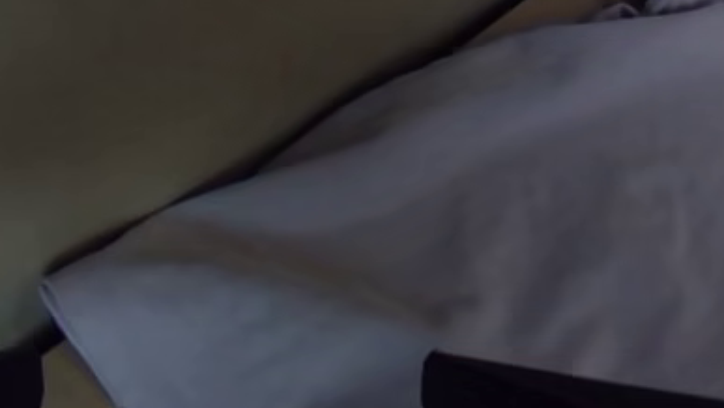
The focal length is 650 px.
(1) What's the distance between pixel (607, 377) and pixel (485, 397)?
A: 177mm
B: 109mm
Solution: A
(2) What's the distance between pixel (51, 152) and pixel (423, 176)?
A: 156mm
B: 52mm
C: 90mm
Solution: A
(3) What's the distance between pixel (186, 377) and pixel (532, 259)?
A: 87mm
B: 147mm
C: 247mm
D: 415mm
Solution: B
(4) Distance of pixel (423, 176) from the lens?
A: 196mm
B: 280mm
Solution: B
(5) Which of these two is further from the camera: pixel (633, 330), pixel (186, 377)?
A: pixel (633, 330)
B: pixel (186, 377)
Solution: A
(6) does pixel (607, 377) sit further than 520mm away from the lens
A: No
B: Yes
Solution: A
